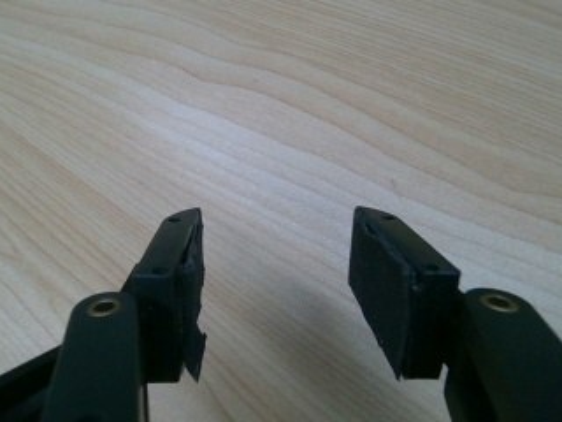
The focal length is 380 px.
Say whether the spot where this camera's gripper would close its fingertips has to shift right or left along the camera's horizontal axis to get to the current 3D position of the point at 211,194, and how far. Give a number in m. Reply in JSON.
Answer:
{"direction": "left", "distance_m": 0.025}

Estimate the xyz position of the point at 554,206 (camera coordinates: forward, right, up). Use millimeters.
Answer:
(145, 97, 2)

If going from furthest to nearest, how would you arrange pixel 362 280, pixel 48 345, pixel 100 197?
pixel 100 197 → pixel 48 345 → pixel 362 280

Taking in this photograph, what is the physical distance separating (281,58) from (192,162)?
6.8cm

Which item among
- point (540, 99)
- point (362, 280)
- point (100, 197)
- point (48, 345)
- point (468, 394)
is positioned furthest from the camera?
point (540, 99)

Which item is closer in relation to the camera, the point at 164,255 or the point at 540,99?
the point at 164,255

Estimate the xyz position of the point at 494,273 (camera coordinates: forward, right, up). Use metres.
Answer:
(0.134, 0.071, -0.021)

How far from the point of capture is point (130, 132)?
0.525ft

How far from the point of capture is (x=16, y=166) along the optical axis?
15.2 centimetres

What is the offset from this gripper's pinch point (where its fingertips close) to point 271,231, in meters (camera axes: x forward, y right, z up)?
(0.027, -0.002, -0.001)

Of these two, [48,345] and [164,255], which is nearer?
[164,255]

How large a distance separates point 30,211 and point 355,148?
13.2 centimetres

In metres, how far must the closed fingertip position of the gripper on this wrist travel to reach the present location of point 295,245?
0.026

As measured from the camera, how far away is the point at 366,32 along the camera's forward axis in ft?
0.607

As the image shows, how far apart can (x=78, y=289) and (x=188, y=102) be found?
90 millimetres

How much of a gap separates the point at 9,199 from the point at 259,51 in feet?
0.418

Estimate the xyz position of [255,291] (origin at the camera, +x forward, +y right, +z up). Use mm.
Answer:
(130, -9, -27)

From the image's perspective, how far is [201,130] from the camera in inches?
6.30

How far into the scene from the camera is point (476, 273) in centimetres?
13.4

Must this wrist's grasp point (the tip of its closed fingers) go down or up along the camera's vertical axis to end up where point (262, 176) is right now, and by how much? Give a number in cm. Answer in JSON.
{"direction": "up", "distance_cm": 2.0}

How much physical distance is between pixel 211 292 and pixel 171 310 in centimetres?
6.2

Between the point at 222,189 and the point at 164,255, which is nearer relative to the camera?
the point at 164,255

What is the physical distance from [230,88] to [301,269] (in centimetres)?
8.9

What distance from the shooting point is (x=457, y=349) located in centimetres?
7.1

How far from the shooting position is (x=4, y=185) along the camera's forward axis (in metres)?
0.148

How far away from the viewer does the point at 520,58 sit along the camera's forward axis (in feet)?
0.579

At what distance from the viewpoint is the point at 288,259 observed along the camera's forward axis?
5.32 inches
